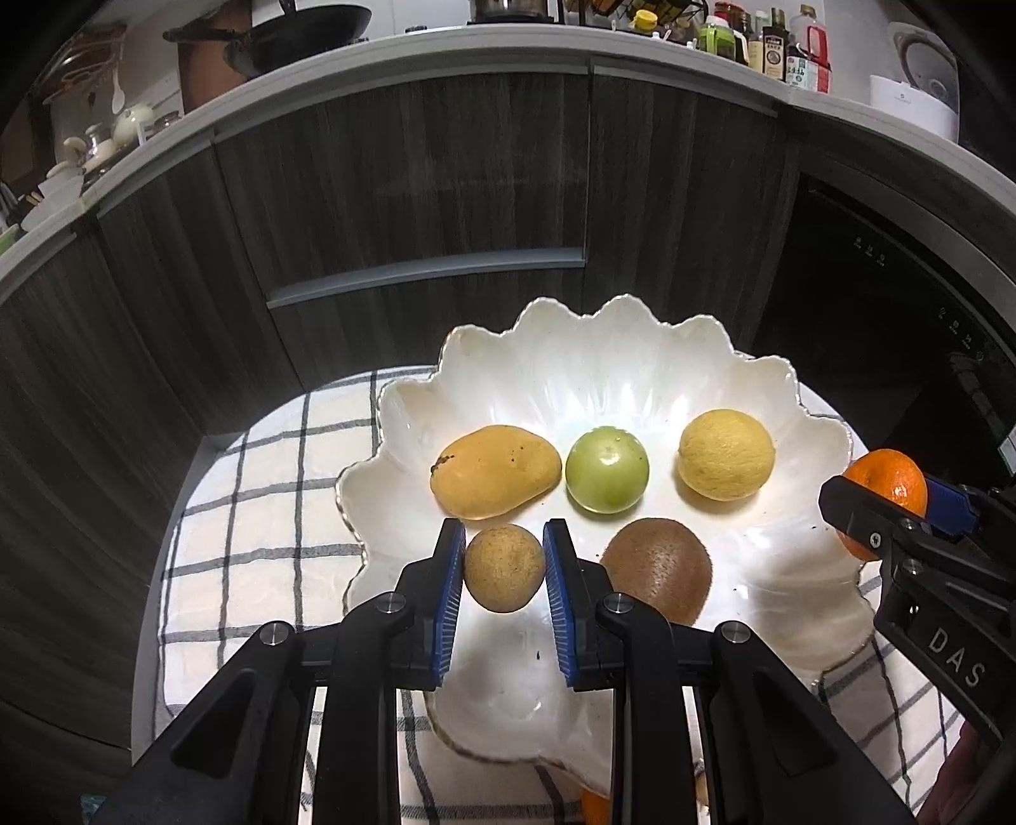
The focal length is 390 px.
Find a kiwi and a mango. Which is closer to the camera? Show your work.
Kiwi: at (654, 560), depth ≈ 15.2 cm
Mango: at (495, 468), depth ≈ 20.6 cm
Compare the depths: 15.2 < 20.6
Closer to the camera: kiwi
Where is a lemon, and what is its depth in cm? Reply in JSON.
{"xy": [724, 454], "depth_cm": 19.0}
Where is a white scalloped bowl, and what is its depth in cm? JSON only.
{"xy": [559, 376], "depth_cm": 27.1}
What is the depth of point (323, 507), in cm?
24.4
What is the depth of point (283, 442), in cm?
28.4
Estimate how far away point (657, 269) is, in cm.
64.4
